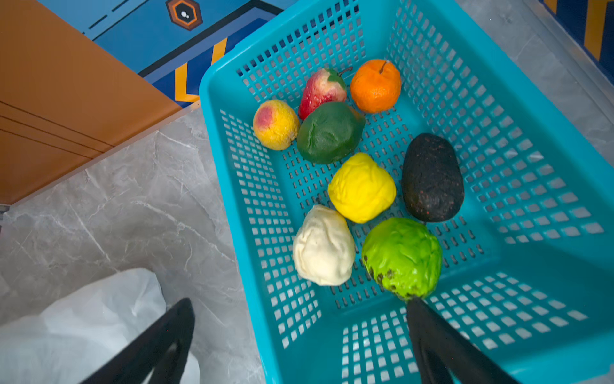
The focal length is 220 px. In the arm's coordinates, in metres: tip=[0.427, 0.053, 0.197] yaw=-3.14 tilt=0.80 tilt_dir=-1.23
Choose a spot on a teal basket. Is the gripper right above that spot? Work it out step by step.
Teal basket: pixel (220, 164)
Going straight down, the gripper lands at: (345, 279)
Error right in the image ≈ -0.119 m
Error up in the image ≈ 0.107 m
Image right, in the arm's axes = (cos(yaw), sin(yaw)) = (cos(-3.14), sin(-3.14)) = (-1.000, -0.002)
Image up, in the arm's axes = (-sin(yaw), cos(yaw)) = (0.002, -1.000)
Move = error right · image right + error up · image up = -0.119 · (-1.000, -0.002) + 0.107 · (0.002, -1.000) = (0.119, -0.107) m
New position = tip + move = (0.427, 0.053) + (0.119, -0.107) = (0.546, -0.054) m
Distance to move = √(0.119² + (-0.107)²) = 0.160 m
Lined up (within 0.02 m)? 0.160 ≥ 0.02, so no
